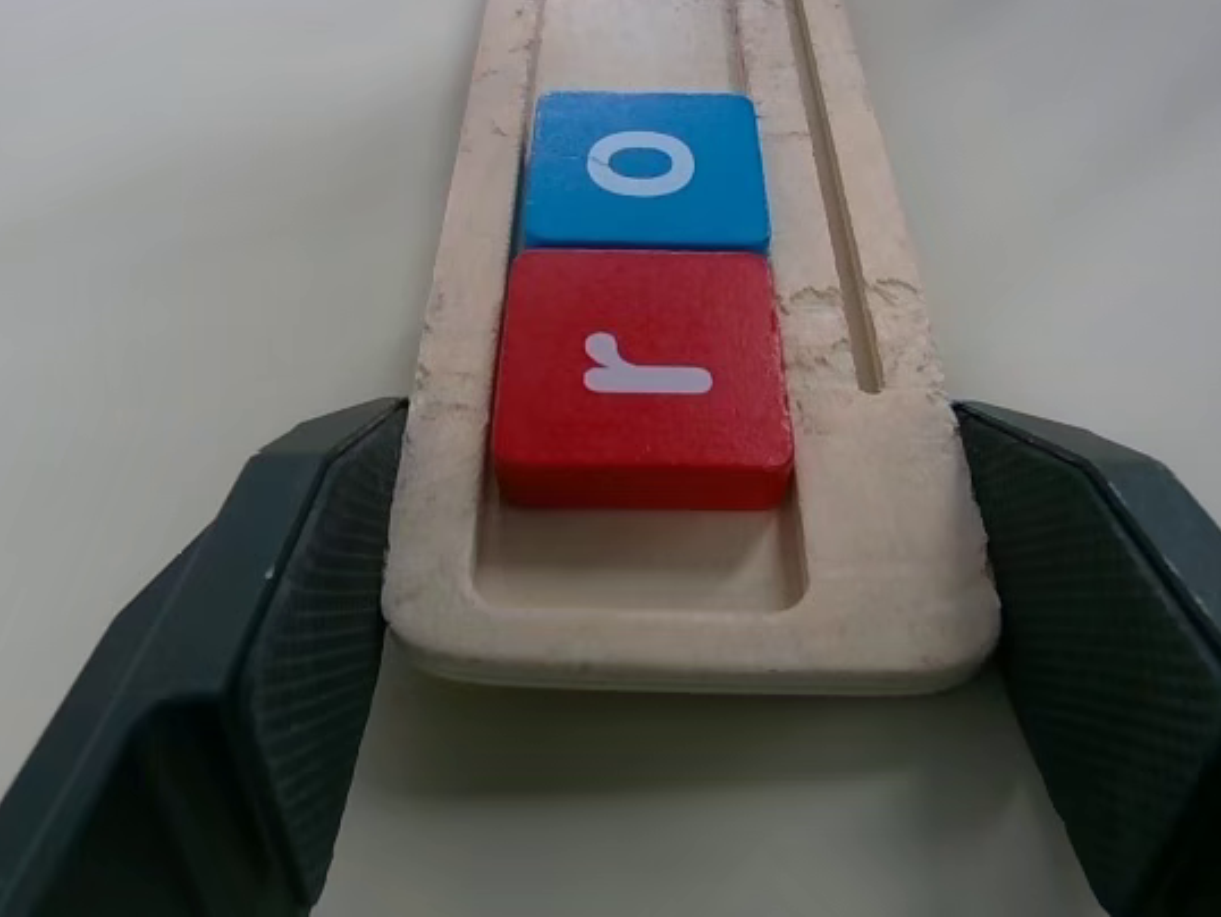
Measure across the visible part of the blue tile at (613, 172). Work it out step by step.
Physical size ≈ 3.0 cm
Edge pixels: (529, 172), (761, 172)
Apparent size = 761 - 529 = 232 px
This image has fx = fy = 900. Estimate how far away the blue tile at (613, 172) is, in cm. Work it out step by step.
Distance from the camera = focal length · physical size / apparent size = 900 · 3.0 / 232 = 11.6 cm
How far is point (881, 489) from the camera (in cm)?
9.0
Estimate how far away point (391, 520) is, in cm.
8.8
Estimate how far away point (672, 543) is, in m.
0.090
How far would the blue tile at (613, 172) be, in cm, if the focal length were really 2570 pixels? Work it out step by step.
Distance from the camera = focal length · physical size / apparent size = 2570 · 3.0 / 232 = 33.2 cm
